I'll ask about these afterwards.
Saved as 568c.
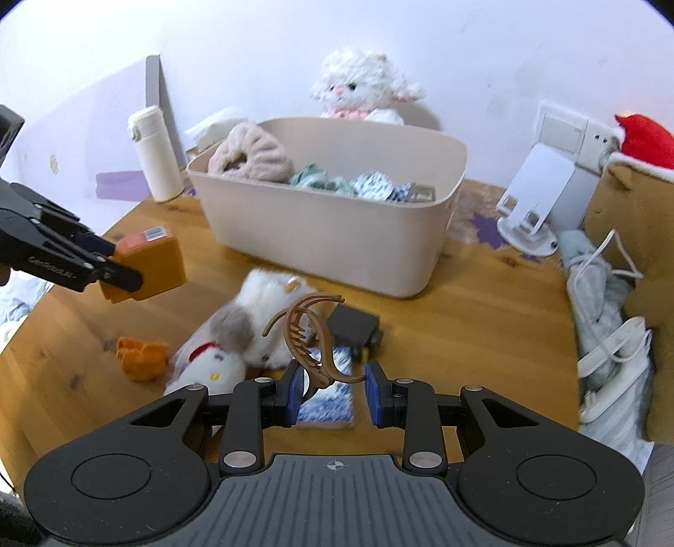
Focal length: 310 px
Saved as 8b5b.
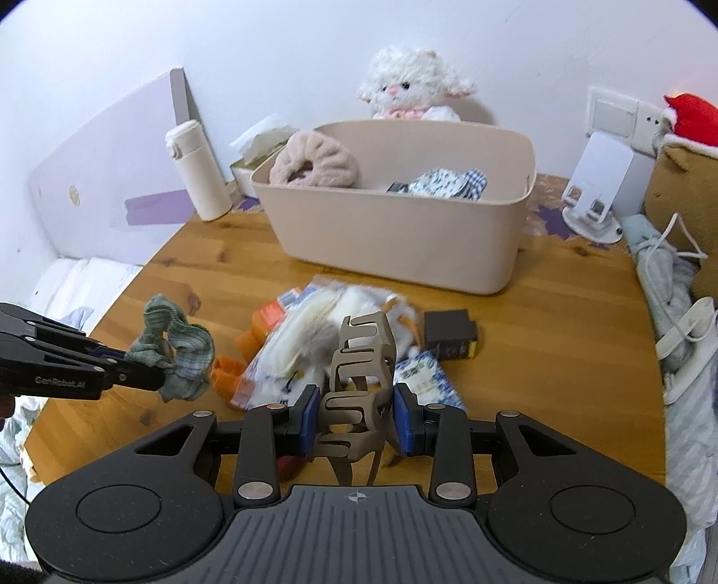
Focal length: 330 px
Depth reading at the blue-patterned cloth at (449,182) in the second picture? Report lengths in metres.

around 0.317 meters

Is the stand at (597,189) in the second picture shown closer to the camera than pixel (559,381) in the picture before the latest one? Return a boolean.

false

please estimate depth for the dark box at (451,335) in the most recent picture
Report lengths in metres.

around 0.256 meters

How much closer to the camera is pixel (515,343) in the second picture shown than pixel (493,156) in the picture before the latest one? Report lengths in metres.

0.165 meters

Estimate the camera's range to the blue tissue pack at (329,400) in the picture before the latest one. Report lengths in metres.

around 0.219 meters

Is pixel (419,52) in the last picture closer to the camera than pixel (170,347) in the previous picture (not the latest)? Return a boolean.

false

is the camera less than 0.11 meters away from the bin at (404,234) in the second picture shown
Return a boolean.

false

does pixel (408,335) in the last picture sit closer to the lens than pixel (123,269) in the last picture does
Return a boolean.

true

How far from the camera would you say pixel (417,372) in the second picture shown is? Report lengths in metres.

around 0.250 meters

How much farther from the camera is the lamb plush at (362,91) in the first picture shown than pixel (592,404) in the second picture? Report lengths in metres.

0.145 meters

